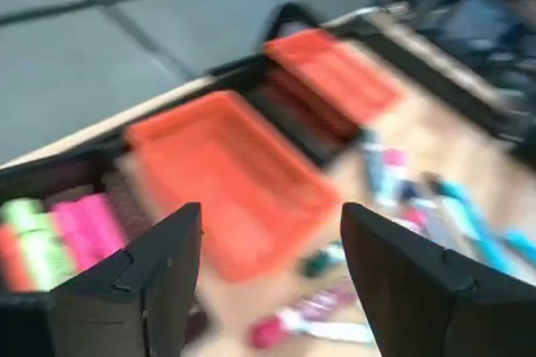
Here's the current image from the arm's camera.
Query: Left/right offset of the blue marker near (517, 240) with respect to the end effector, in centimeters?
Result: 30.9 right
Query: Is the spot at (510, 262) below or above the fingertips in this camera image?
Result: Below.
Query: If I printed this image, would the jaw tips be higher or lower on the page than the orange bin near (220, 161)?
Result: Lower.
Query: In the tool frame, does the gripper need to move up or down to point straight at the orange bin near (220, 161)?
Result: down
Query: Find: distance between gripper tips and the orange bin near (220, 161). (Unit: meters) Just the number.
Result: 0.254
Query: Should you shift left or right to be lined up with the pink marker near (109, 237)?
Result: left
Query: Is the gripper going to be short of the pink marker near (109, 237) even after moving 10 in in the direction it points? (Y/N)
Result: N.
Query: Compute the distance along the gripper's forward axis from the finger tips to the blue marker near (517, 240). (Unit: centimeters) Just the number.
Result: 26.5
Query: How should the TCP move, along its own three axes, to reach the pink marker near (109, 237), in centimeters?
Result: 10.6 left; 8.9 down; 13.1 forward
